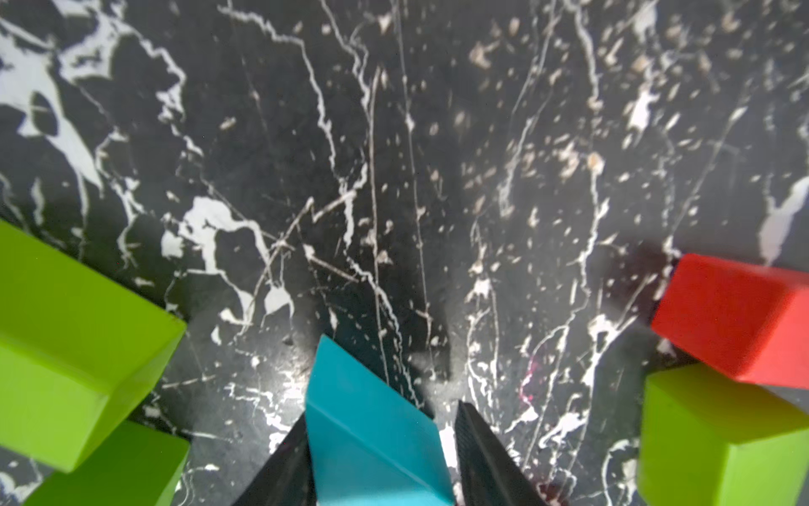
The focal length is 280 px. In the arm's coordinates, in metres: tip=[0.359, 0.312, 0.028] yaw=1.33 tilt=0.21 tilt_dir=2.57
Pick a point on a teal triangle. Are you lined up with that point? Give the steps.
Teal triangle: at (372, 439)
Where the gripper would land: (397, 417)
Error right in the picture ~ -0.007 m
Error up in the picture ~ 0.009 m, ignoring height (the point only appears below the landing spot because of the viewpoint)
Picture right, in the arm's axes = (cos(yaw), sin(yaw)) = (cos(1.33), sin(1.33)) = (0.238, 0.971)
Picture up, in the arm's axes = (-sin(yaw), cos(yaw)) = (-0.971, 0.238)
Move = error right * picture right + error up * picture up = -0.007 * (0.238, 0.971) + 0.009 * (-0.971, 0.238) = (-0.010, -0.005) m
New position = tip + move = (0.359, 0.312) + (-0.010, -0.005) = (0.349, 0.307) m
Length of the move = sqrt((-0.010)**2 + (-0.005)**2) = 0.011 m
Lined up (within 0.02 m)? 0.011 < 0.02, so yes
